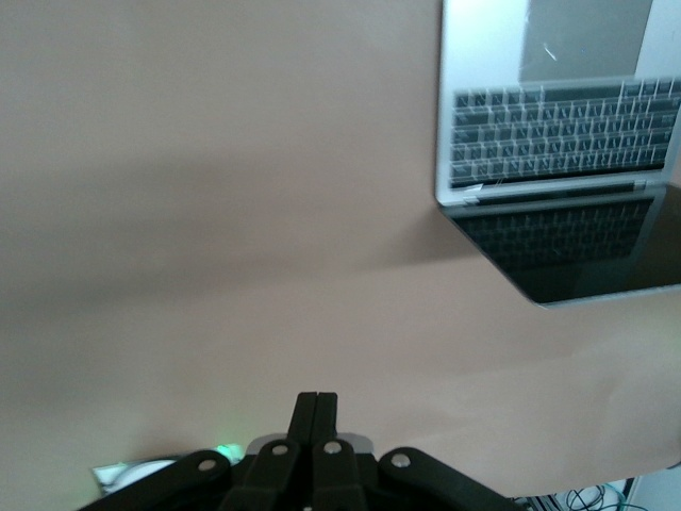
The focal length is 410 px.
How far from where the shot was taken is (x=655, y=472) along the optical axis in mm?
782

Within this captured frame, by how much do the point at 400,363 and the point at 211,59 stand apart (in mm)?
428

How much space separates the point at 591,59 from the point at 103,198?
52.5cm

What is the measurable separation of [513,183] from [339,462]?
1.442 ft

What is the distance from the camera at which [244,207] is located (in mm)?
443

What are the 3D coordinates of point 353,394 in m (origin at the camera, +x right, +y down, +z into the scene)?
(0.014, 0.188, 0.577)

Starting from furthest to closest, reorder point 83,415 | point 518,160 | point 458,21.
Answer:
point 83,415 > point 518,160 > point 458,21

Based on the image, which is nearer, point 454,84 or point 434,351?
point 454,84

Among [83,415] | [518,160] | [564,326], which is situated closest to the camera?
[518,160]

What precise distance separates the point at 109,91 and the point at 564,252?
1.450ft

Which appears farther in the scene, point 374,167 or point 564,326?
point 564,326

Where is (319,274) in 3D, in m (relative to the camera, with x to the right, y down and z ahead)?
(-0.029, 0.017, 0.490)

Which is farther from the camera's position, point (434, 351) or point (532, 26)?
point (434, 351)

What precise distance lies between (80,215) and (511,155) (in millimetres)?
465

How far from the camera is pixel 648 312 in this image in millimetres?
603

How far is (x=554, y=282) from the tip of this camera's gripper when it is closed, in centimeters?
24.2

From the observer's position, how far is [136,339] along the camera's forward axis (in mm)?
487

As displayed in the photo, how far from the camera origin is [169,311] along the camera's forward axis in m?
0.479

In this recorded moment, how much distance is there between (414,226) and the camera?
48.4 cm

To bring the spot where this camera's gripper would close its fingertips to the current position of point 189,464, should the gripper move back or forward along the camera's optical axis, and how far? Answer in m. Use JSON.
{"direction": "back", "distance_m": 0.055}

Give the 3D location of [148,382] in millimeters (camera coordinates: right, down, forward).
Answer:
(-246, 154, 515)

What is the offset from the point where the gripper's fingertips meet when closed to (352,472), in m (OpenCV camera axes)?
(0.013, -0.008, -0.059)

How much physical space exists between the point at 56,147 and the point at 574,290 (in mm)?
474

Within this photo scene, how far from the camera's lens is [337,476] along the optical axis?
0.102 metres

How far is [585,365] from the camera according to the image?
629 mm

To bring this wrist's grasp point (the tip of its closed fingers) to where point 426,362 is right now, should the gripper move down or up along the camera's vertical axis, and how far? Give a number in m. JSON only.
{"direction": "down", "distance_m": 0.080}

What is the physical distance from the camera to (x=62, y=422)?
51.9cm
